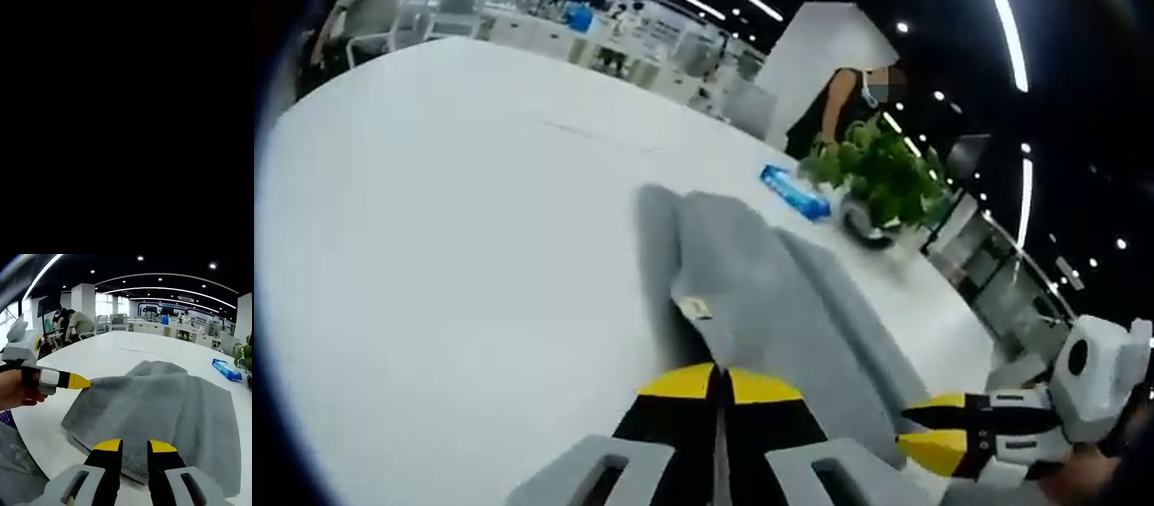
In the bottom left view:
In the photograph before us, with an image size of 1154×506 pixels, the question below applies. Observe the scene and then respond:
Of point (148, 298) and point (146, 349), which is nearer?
point (146, 349)

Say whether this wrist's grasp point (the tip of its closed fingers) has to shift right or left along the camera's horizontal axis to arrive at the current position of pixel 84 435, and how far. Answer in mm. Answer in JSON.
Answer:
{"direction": "left", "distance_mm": 88}

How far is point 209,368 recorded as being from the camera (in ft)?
1.340

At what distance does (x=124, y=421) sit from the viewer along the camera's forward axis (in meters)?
0.156

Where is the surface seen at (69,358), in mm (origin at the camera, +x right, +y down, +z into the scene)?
(-287, -113, 501)

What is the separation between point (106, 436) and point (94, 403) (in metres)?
0.059

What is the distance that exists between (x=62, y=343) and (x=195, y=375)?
2358mm

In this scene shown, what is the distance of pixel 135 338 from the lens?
0.810 meters

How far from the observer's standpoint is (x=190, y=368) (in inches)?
15.52

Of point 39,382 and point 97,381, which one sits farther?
point 97,381

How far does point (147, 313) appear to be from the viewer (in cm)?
456.4

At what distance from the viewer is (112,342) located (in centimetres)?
71.3

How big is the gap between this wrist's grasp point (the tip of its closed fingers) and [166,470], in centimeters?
7.3

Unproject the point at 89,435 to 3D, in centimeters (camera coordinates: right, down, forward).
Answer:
(-6.1, 8.8, 15.4)

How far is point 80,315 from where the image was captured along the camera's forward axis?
1.695 metres

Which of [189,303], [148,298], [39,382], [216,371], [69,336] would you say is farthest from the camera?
[148,298]

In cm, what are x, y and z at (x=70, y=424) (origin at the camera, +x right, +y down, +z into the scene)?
(-9.9, 7.6, 16.7)

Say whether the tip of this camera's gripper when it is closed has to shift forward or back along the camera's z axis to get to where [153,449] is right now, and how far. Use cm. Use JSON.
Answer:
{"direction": "back", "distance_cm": 4.3}

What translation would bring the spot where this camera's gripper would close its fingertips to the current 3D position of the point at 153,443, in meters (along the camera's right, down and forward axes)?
(0.007, -0.005, -0.034)

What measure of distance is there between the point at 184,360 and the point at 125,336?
1.887 ft

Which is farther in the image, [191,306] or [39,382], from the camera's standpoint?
[191,306]

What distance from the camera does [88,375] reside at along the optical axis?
34.7 centimetres

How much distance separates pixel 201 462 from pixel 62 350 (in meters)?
0.843

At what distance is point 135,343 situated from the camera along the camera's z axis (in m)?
0.673

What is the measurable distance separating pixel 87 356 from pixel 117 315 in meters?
2.544

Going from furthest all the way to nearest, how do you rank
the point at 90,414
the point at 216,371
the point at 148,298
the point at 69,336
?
the point at 148,298
the point at 69,336
the point at 216,371
the point at 90,414

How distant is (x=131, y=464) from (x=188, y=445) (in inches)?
4.00
